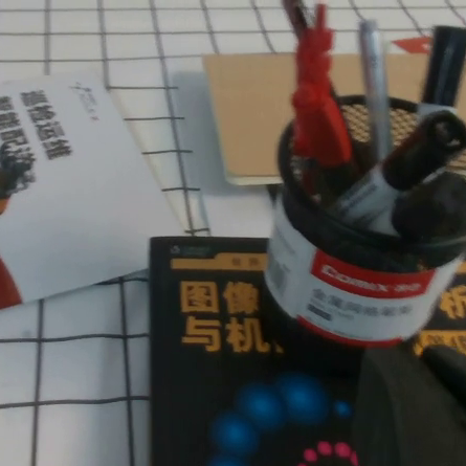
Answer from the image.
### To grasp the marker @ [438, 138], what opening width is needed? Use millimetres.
14 millimeters

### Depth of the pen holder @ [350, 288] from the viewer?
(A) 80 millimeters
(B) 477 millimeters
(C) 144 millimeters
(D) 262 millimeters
(D)

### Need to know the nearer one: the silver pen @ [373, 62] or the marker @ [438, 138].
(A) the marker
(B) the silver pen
(A)

